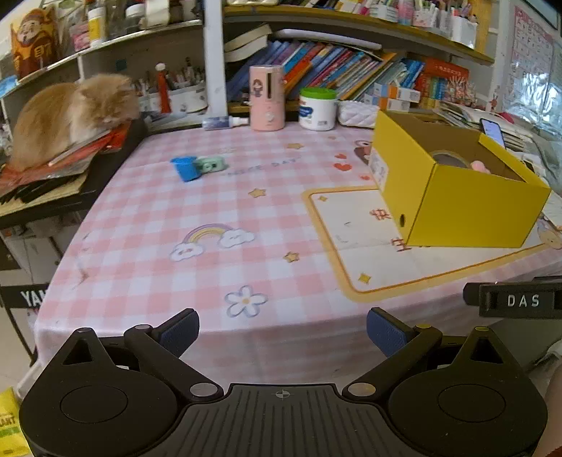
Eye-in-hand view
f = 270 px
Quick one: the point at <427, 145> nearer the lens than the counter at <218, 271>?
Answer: No.
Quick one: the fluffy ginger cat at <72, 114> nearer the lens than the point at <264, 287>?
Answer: No.
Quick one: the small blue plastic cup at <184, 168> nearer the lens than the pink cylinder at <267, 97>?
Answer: Yes.
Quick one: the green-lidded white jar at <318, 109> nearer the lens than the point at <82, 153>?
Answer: No.
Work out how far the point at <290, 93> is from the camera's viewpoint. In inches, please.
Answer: It's about 28.9 in away.
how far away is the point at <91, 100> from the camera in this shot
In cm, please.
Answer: Close to 44.3 cm.
